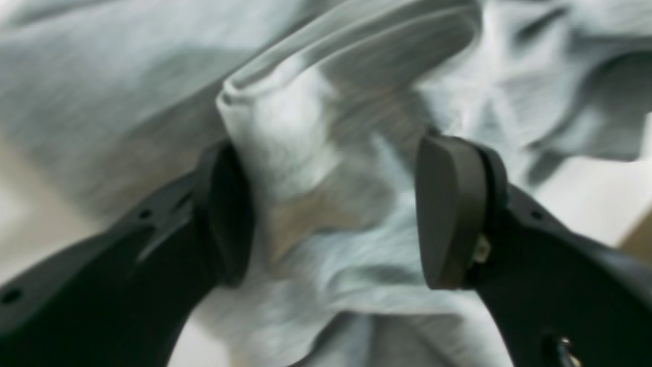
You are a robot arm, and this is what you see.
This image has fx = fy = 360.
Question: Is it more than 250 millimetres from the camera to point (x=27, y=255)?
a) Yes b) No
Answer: b)

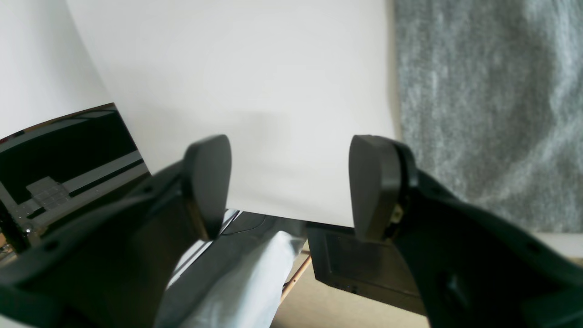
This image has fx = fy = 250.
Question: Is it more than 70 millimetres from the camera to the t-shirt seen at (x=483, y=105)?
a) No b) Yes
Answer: b)

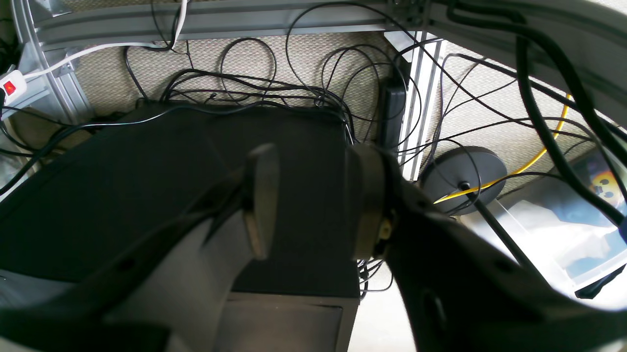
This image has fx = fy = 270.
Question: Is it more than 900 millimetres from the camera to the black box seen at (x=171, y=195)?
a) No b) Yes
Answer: a)

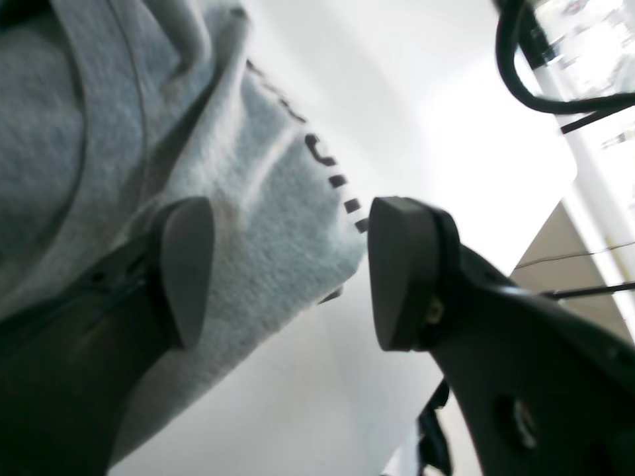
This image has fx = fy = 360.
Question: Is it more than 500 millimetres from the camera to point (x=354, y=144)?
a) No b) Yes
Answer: a)

